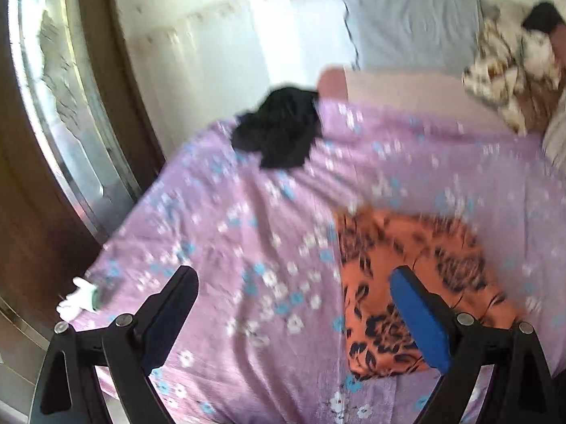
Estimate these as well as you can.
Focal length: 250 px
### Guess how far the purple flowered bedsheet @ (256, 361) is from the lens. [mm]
259

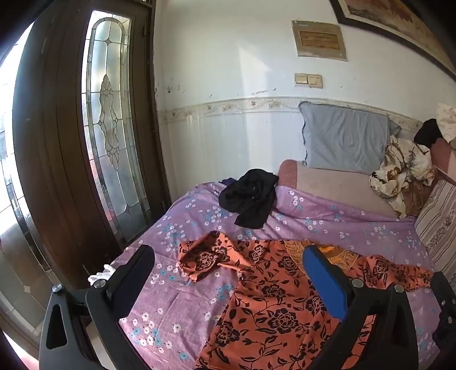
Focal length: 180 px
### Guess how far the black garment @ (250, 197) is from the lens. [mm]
842

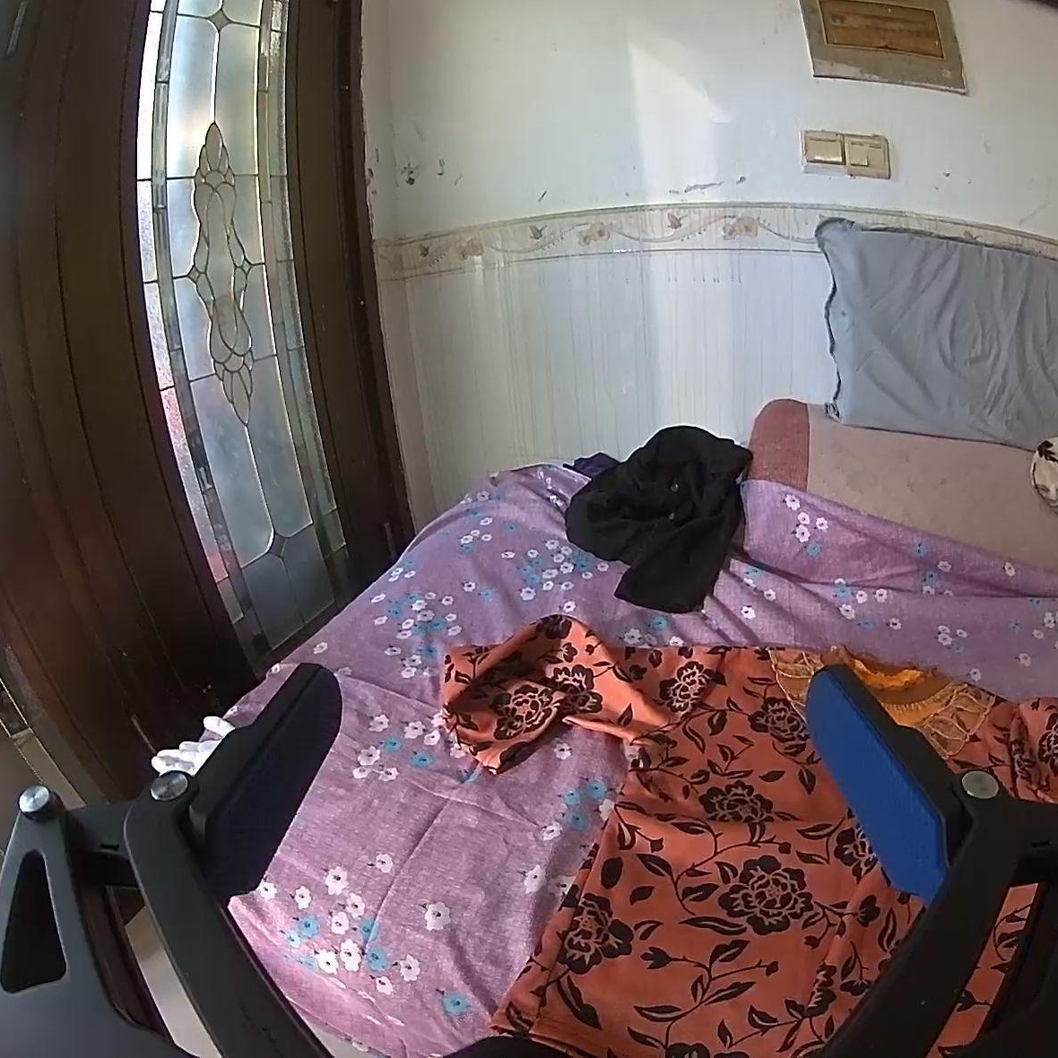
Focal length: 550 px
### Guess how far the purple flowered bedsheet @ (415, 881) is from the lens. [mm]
362

